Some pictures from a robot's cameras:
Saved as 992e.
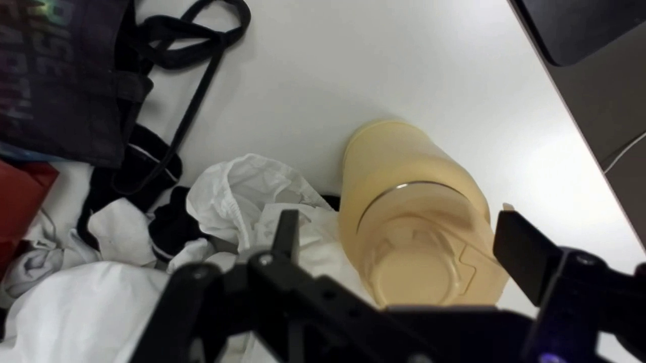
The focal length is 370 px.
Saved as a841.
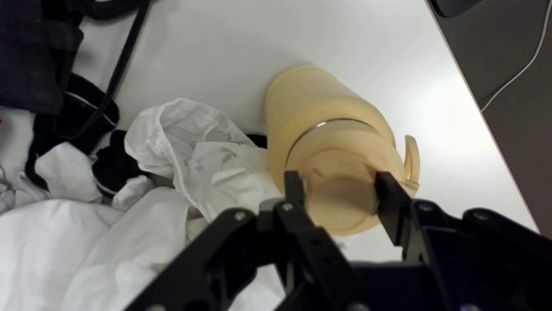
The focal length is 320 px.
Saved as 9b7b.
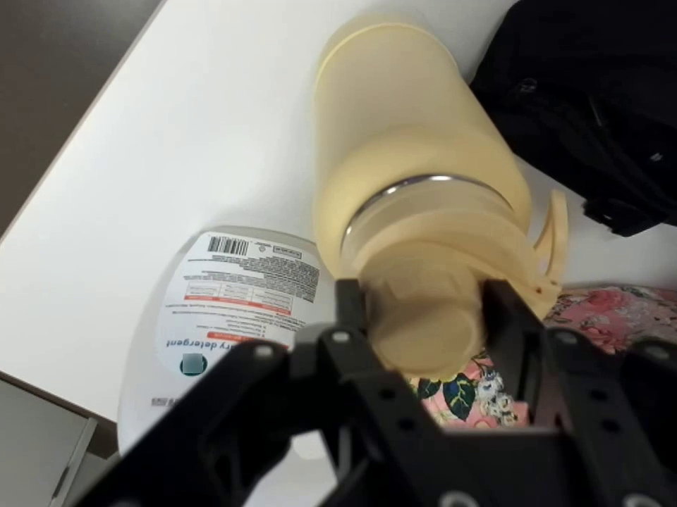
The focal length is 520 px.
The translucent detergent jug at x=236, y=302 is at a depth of 38.1cm.
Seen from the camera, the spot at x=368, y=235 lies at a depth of 17.9cm.
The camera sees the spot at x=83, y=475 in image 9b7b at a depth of 202.9cm.
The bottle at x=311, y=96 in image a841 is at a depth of 21.7cm.
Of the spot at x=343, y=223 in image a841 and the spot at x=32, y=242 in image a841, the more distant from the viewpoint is the spot at x=32, y=242 in image a841.
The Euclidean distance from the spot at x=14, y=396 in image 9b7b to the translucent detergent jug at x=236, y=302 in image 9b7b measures 202.9cm.
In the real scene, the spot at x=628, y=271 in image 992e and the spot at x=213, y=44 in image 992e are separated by 52.1cm, point to point.
